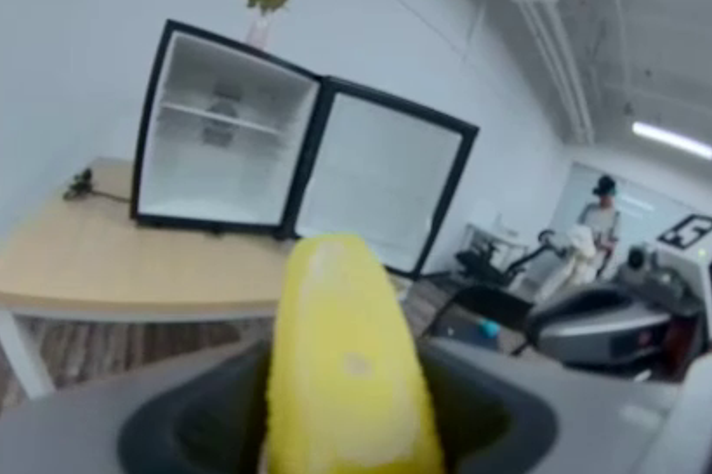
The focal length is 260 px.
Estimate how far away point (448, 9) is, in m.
1.617
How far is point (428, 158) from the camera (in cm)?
64.1
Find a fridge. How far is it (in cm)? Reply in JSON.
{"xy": [250, 141], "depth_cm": 82.4}
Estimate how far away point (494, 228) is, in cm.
291.4
